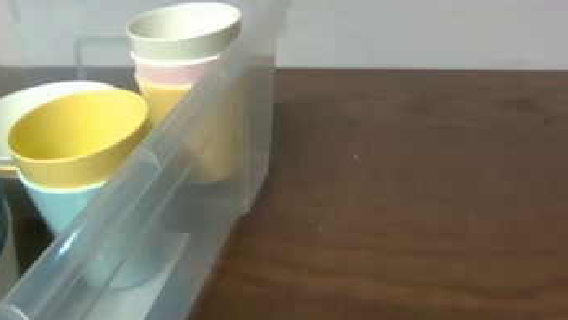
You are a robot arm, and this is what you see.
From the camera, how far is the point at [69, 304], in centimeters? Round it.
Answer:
15 centimeters.
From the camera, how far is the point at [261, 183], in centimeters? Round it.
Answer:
41 centimeters.
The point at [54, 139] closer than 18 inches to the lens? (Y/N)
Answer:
Y.
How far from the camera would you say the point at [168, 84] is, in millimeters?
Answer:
334 millimeters.
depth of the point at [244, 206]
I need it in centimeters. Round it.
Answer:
37 centimeters.
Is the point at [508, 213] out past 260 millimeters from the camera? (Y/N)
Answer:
Y.
